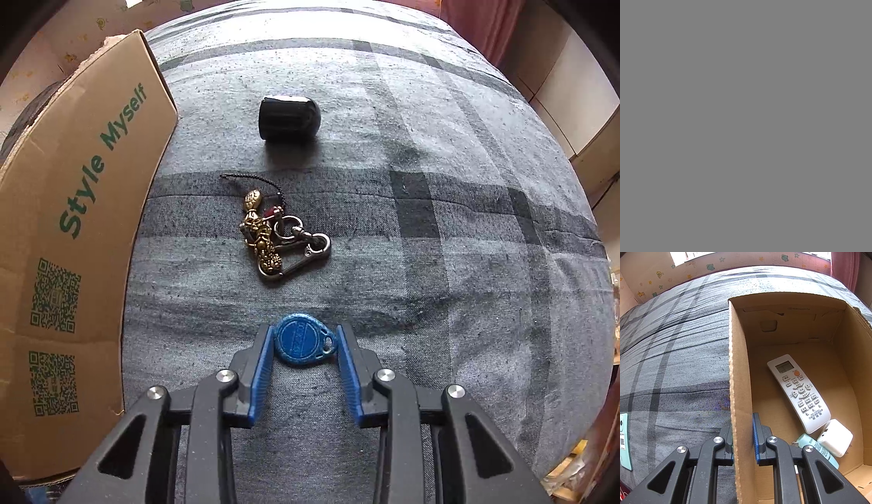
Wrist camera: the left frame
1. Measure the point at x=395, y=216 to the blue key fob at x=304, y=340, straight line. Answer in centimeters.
9 cm
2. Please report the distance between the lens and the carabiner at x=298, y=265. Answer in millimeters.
132 mm
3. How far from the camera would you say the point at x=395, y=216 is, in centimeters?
14 cm
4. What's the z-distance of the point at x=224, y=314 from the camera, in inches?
5 in
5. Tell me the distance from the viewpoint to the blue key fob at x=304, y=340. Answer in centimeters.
11 cm
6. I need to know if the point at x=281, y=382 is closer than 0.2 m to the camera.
yes
